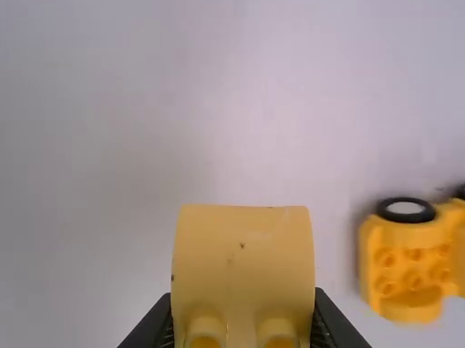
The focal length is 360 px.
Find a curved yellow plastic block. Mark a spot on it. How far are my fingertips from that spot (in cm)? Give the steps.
Where the fingertips would meet: pixel (242, 311), depth ≈ 9.5 cm
Curved yellow plastic block: pixel (243, 269), depth ≈ 7.9 cm
Forward = object depth - fingertip depth = 7.9 - 9.5 = -1.6 cm
Right of the fingertips ≈ 0.0 cm
Down from the fingertips ≈ -1.5 cm
Straight-line distance = sqrt(forward^2 + right^2 + down^2) = sqrt((-1.6)^2 + 0.0^2 + (-1.5)^2) = 2.2 cm
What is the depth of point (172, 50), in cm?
15.0
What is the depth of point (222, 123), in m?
0.163
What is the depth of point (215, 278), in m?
0.078
